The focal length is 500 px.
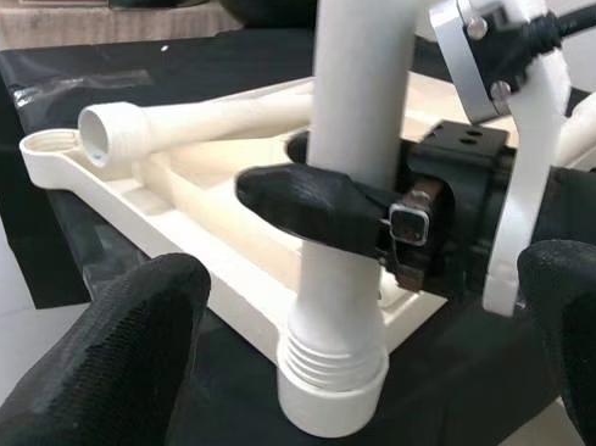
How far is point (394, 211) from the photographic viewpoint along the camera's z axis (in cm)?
16.6

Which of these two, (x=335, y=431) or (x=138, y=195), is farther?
(x=138, y=195)

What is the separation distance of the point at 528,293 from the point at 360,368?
0.489 feet

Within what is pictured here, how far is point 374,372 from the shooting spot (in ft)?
0.793

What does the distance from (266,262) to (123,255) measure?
11.0 centimetres

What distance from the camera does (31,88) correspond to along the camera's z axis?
0.672 m

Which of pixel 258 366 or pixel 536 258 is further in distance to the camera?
pixel 258 366

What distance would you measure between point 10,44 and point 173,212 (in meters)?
0.903

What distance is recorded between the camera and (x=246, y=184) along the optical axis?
193mm

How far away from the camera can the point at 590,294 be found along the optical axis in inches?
3.03

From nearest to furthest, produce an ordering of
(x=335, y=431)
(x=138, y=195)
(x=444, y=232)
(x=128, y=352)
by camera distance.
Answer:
(x=128, y=352) < (x=444, y=232) < (x=335, y=431) < (x=138, y=195)

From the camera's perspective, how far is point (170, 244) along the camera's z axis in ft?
1.153

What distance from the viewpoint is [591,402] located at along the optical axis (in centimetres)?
7.7

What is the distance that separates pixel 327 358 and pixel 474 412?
0.143 metres

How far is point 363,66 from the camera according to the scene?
0.166m

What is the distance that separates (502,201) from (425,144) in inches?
1.35

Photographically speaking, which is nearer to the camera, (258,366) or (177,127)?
(258,366)

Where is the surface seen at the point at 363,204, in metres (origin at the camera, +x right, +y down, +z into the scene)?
(0.024, -0.007, 0.176)

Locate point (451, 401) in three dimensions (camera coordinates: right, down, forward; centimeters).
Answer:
(9.2, 10.6, 29.0)

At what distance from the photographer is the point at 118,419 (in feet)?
0.221

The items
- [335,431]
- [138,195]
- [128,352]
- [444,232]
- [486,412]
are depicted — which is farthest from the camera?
[138,195]

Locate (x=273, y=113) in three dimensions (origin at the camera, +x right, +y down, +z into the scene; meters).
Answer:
(-0.023, -0.110, 0.502)

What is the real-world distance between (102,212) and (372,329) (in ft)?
0.878
